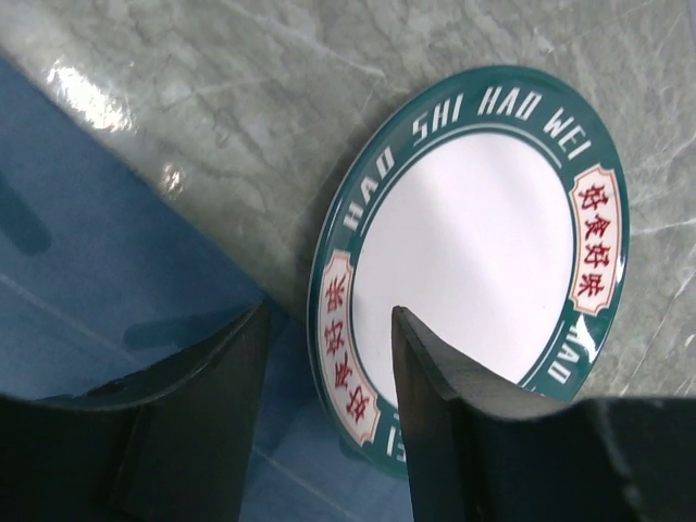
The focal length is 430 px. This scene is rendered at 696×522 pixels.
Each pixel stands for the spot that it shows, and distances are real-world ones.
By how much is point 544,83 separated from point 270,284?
150mm

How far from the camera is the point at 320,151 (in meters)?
0.17

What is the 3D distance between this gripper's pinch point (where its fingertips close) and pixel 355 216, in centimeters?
4.0

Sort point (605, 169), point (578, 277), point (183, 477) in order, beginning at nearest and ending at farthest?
point (183, 477) → point (605, 169) → point (578, 277)

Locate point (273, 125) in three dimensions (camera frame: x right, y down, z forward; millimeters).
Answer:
(-28, -52, 160)

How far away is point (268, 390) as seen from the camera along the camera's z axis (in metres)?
0.18

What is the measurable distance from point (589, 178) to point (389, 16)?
137 mm

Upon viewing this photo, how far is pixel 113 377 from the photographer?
5.76 inches

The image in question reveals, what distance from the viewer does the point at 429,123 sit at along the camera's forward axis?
0.17 metres

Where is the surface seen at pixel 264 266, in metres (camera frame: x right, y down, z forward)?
(-0.033, 0.001, 0.170)

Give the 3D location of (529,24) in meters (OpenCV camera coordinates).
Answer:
(0.090, -0.119, 0.209)

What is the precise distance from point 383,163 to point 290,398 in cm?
10.5

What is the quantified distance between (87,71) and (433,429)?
142 mm

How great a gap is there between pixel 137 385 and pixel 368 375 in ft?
0.42

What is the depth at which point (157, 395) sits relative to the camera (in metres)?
0.07

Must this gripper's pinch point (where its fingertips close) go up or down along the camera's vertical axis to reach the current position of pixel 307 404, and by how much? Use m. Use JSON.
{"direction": "down", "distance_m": 0.044}

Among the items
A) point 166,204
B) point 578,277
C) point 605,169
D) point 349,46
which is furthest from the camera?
point 578,277

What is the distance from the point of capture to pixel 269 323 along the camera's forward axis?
153mm

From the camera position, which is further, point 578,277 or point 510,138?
point 578,277

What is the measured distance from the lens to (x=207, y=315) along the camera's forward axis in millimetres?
160

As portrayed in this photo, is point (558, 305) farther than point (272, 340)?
Yes

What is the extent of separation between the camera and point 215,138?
152 mm

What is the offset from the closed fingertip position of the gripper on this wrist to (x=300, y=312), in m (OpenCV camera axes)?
(-0.013, 0.003, 0.031)

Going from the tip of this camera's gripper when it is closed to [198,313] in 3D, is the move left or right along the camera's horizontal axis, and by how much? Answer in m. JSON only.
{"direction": "left", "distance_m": 0.049}

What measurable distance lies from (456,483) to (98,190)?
133 millimetres

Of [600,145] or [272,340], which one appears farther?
[600,145]

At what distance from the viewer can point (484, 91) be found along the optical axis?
178 millimetres
